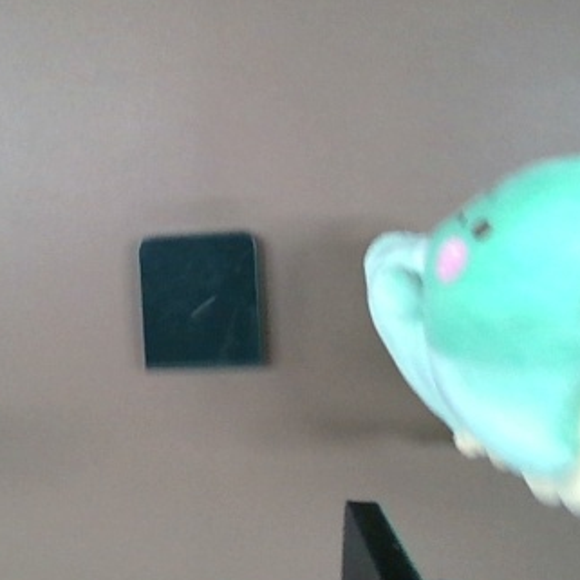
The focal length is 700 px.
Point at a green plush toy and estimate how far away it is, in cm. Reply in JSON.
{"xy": [557, 324], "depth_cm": 24.4}
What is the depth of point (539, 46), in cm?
39.9
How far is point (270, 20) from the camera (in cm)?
41.7
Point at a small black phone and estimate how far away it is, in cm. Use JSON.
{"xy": [201, 302], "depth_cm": 43.4}
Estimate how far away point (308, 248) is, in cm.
42.5
